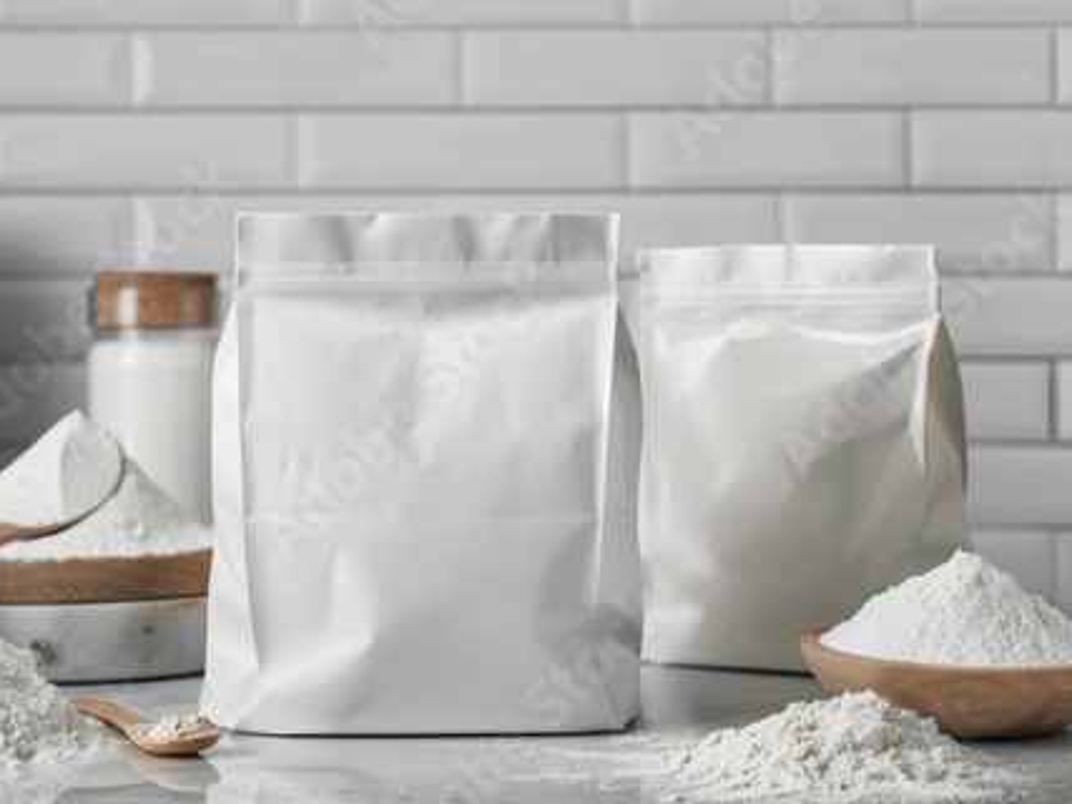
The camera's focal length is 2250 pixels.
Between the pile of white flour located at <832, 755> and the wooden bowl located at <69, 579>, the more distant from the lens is the wooden bowl.
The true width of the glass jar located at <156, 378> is 7.9 cm.
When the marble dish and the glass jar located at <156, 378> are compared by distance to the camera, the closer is the marble dish.
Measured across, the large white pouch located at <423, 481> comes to 19.2 cm.
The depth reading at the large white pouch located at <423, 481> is 103.3 cm.
